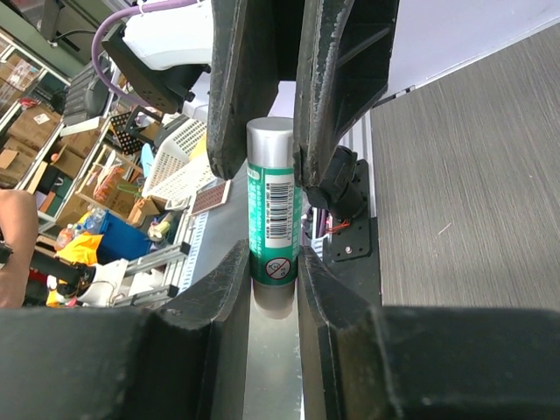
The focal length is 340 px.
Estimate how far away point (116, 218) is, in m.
2.536
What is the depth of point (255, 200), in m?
0.116
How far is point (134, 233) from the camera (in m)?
2.635
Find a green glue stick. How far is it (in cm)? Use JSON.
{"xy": [275, 196], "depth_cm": 11.2}
